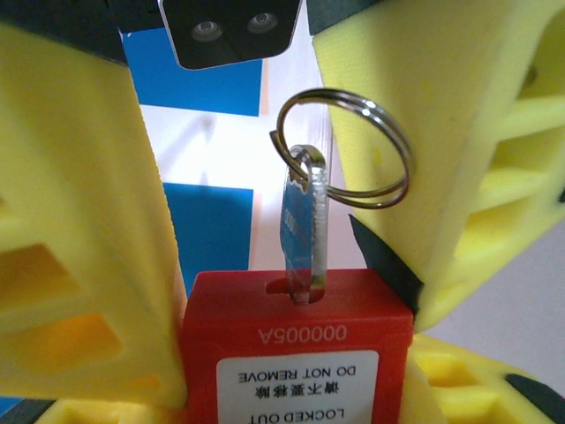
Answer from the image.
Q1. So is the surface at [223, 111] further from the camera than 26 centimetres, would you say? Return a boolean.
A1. True

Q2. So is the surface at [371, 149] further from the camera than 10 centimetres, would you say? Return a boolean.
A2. False

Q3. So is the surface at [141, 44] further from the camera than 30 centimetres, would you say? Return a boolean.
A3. True

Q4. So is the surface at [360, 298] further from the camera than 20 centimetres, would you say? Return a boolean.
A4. False

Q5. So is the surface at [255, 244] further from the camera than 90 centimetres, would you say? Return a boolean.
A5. False

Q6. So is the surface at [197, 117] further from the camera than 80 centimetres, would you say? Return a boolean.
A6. False

